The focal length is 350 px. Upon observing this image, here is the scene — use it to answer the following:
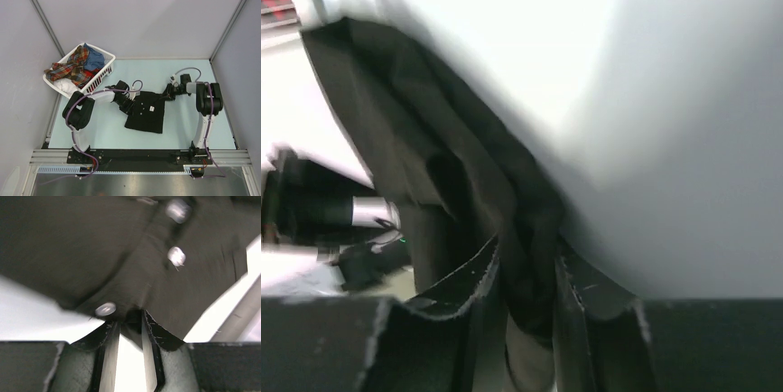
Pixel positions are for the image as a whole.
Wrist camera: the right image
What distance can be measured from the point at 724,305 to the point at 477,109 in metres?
0.160

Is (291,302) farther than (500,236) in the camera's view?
No

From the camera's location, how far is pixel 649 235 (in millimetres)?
115

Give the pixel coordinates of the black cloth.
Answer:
(509,219)

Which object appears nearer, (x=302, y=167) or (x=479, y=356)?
(x=479, y=356)

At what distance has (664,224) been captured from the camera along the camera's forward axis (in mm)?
108

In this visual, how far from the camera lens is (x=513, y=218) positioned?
151mm

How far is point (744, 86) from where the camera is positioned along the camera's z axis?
0.244ft

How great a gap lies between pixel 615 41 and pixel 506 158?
0.255ft

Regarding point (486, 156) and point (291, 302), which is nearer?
point (291, 302)

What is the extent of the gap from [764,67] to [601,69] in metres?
0.045

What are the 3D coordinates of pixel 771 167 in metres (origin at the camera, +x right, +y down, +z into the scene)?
(0.055, -0.006, 0.076)

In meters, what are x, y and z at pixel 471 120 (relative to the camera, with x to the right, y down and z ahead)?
(-0.025, -0.038, 0.177)

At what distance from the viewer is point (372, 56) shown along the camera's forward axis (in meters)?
0.203

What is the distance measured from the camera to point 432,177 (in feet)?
0.569

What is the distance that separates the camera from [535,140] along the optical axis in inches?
5.92

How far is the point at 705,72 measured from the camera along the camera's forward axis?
0.263 feet

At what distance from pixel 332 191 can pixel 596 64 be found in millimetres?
271
